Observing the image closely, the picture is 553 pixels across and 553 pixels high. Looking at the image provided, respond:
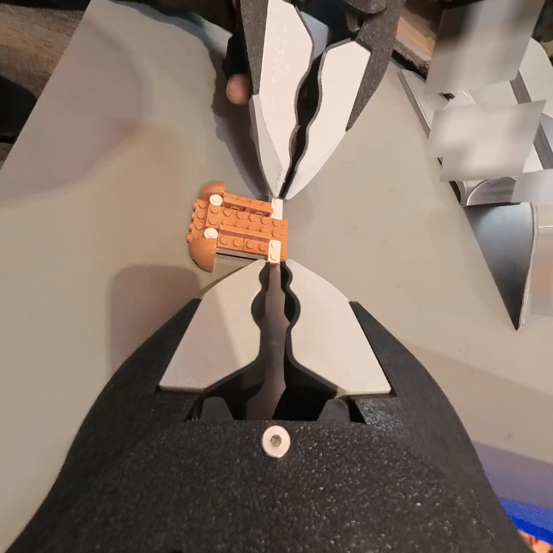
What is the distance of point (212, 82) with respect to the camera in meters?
0.200

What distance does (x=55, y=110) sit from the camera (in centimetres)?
15.1

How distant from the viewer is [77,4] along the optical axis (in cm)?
20.6

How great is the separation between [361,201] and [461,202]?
0.132m

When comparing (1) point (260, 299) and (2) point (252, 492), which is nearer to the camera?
(2) point (252, 492)

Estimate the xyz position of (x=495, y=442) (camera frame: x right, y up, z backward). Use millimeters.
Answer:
(170, -128, -182)

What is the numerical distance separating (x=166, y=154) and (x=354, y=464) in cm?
19.6

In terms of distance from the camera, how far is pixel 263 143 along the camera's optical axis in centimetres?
14.0

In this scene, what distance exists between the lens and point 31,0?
27.1cm

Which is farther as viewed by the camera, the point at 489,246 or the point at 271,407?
the point at 489,246

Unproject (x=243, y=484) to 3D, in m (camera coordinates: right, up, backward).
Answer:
(-0.006, -0.039, -0.044)

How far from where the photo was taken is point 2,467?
99mm

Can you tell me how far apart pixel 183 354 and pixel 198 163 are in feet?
0.491

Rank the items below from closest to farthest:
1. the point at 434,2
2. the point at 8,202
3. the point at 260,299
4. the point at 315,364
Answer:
the point at 315,364 → the point at 260,299 → the point at 8,202 → the point at 434,2

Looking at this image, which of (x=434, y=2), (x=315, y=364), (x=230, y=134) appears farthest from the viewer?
(x=434, y=2)

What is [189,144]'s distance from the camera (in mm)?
175

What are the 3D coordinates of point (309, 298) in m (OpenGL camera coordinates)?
(0.013, -0.009, -0.097)

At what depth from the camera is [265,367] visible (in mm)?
145

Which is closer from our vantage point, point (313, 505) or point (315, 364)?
point (313, 505)

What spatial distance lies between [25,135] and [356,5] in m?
0.202

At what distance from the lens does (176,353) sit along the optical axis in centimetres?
7.3

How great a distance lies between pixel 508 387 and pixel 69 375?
317 millimetres

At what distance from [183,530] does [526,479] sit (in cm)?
27.7
